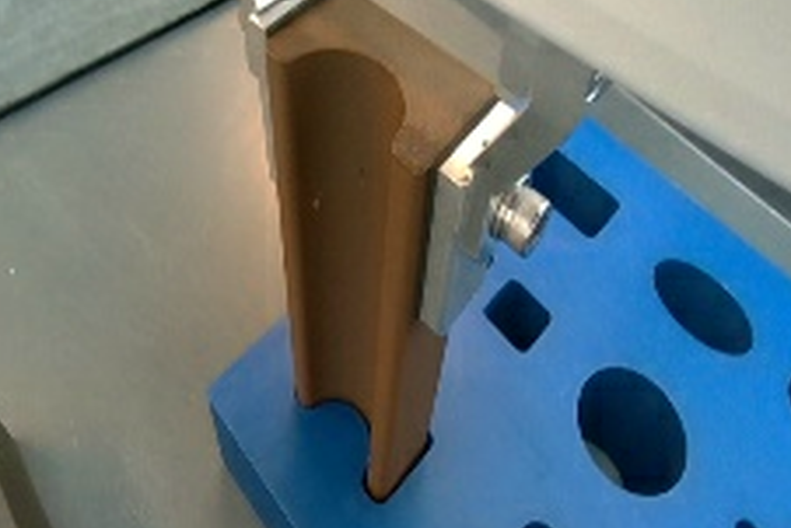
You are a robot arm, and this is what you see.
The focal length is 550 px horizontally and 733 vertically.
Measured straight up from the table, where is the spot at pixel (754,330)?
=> 5.1cm
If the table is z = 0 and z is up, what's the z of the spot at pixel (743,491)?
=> 5.1cm
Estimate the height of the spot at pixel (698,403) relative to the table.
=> 5.1cm
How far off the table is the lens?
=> 23.4cm
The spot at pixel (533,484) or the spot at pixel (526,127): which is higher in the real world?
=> the spot at pixel (526,127)
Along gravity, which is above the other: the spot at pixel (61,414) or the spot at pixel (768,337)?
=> the spot at pixel (768,337)
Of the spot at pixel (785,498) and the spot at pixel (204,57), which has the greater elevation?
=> the spot at pixel (785,498)
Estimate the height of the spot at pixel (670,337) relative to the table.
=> 5.0cm
